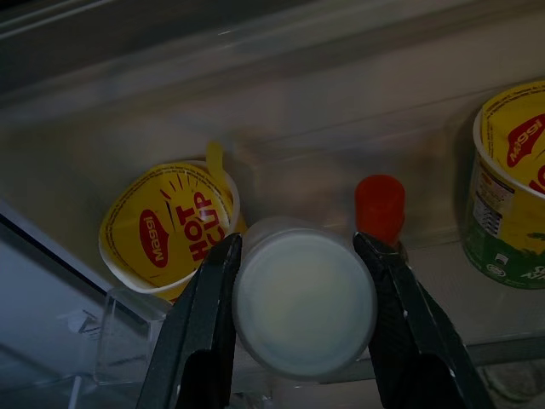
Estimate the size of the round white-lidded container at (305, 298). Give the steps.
Physical span ≈ 3.5 cm
Edges: (290, 376), (320, 229)
Span in the image = √((320 − 290)² + (376 − 229)²) = 150 px
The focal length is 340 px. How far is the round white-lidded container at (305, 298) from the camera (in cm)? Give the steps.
Depth = focal length × physical span ÷ span in the image = 340 × 3.5 ÷ 150 = 7.9 cm
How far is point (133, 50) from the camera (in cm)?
15.9
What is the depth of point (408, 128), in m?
0.201
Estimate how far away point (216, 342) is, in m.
0.068
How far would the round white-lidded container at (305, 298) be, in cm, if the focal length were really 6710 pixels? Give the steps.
Depth = focal length × physical span ÷ span in the image = 6710 × 3.5 ÷ 150 = 156.6 cm
